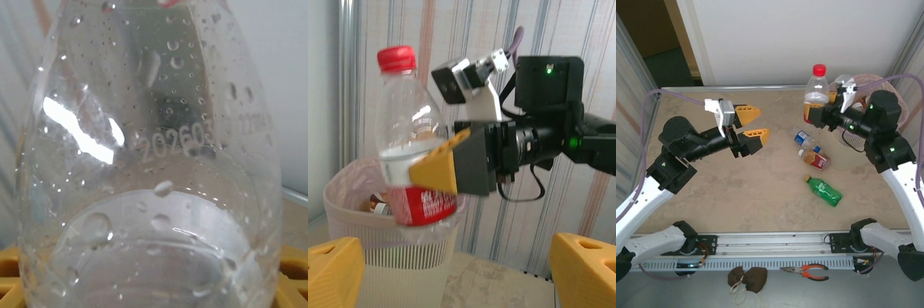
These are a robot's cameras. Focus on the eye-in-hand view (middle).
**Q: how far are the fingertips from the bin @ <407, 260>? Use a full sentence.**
The bin @ <407, 260> is located 368 mm from the end effector's fingertips.

